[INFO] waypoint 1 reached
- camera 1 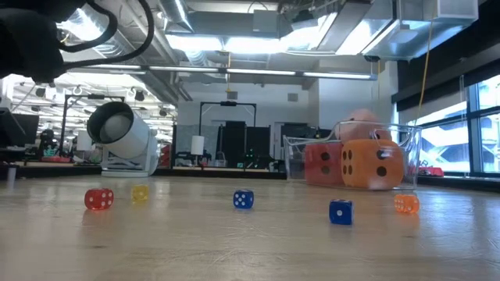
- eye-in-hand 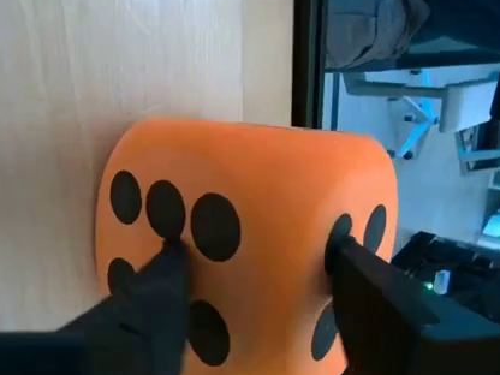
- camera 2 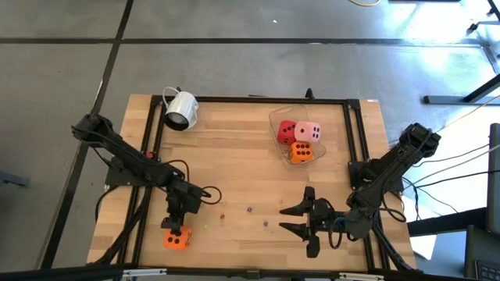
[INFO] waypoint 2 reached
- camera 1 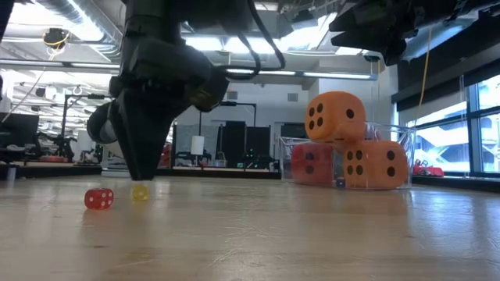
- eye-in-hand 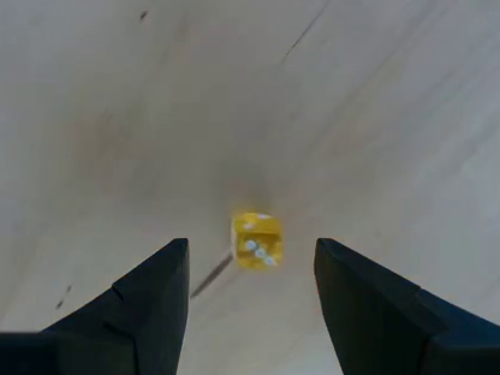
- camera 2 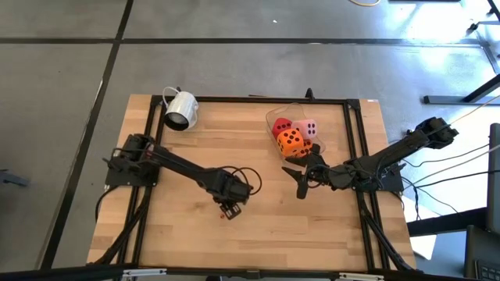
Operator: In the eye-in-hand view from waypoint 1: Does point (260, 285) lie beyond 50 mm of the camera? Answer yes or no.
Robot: yes
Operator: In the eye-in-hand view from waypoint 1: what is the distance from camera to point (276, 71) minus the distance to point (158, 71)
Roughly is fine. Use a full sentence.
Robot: The depth of point (276, 71) exceeds that of point (158, 71) by 68 mm.
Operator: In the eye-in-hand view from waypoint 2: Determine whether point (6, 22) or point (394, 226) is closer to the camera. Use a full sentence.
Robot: Looking at point (6, 22) and point (394, 226), what sits nearer the lens is point (6, 22).
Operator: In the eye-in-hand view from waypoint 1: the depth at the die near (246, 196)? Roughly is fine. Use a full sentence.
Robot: Along the camera's viewing axis, the die near (246, 196) is 92 mm out.
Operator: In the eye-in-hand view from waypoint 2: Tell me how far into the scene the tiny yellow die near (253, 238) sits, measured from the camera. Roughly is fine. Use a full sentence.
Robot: The camera sees the tiny yellow die near (253, 238) at a depth of 131 mm.
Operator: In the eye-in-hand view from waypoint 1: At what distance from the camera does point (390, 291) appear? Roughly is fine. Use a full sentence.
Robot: The distance from the camera to point (390, 291) comes out to 76 mm.
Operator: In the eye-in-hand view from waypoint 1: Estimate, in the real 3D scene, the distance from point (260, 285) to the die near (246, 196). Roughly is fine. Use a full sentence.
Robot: The distance of point (260, 285) from the die near (246, 196) is about 21 mm.
